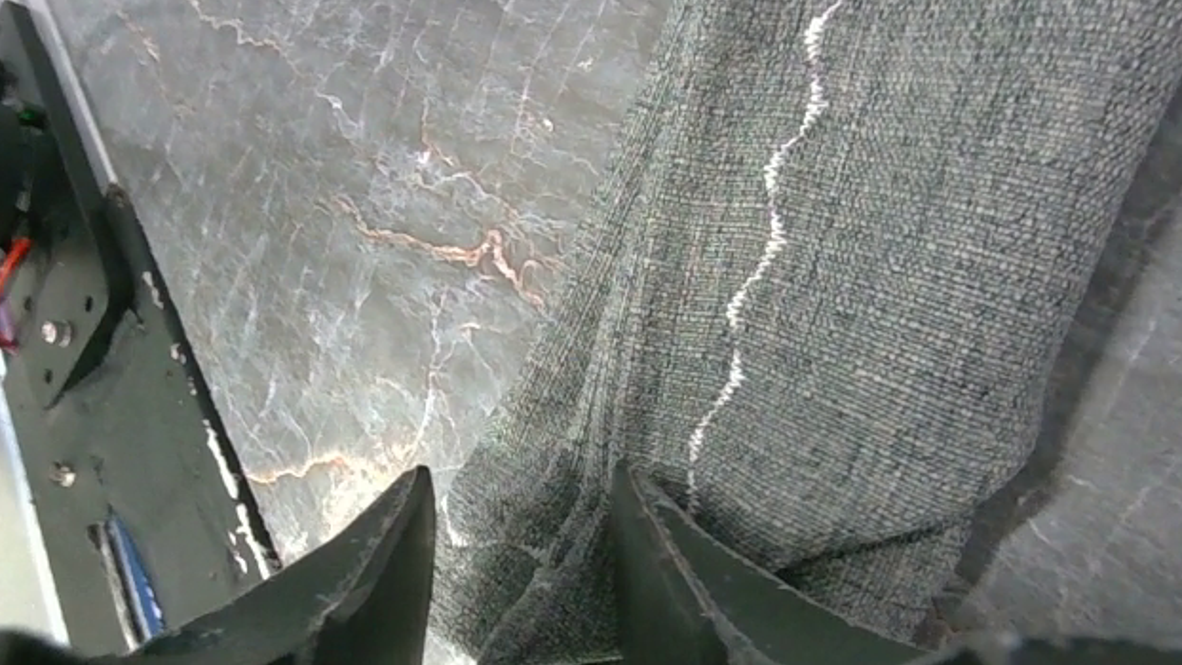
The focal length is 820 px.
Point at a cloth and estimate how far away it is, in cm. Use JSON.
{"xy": [907, 92], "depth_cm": 12.1}
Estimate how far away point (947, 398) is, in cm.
11.9
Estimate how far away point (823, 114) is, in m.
0.129
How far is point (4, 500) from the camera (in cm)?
35.1
